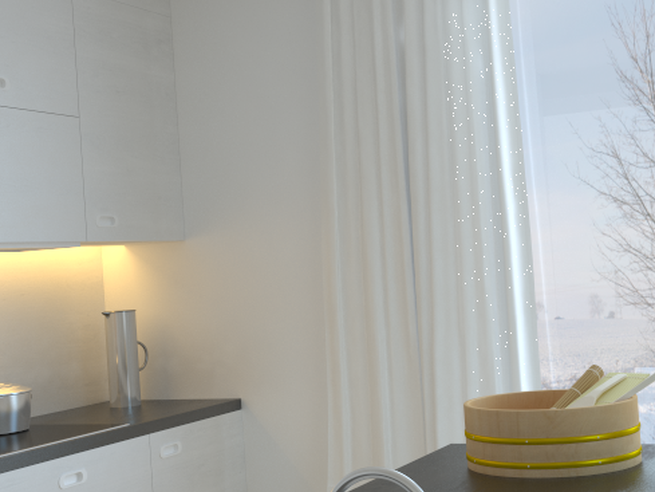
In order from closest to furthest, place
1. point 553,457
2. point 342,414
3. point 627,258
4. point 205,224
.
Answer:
point 553,457, point 627,258, point 342,414, point 205,224

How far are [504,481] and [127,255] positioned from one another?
2.53 meters

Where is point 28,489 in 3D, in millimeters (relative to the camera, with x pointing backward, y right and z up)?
(-3319, -835, -682)

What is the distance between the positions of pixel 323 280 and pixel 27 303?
3.50 ft

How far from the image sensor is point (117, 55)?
419 centimetres

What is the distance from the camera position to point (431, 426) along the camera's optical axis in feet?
12.9

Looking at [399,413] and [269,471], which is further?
[269,471]

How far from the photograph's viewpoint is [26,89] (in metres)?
3.73

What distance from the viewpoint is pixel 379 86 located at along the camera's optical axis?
4062 mm

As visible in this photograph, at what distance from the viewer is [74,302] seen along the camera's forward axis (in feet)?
14.7

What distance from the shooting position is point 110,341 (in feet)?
14.4

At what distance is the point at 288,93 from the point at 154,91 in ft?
1.65

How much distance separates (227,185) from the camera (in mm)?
4417

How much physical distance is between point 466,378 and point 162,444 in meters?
1.03

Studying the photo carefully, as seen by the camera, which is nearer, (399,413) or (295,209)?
(399,413)

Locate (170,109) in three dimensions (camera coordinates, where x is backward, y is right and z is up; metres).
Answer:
(-4.47, -0.59, 0.51)

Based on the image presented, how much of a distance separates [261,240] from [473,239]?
0.85m

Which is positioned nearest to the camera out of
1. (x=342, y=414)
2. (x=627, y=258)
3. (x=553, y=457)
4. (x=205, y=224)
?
(x=553, y=457)

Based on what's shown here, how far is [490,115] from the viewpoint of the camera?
393 centimetres

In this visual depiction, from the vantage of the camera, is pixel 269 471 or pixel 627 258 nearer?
pixel 627 258

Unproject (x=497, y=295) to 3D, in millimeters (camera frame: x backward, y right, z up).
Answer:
(-3919, 563, -164)

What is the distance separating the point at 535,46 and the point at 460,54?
27 cm

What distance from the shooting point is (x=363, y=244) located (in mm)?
4088
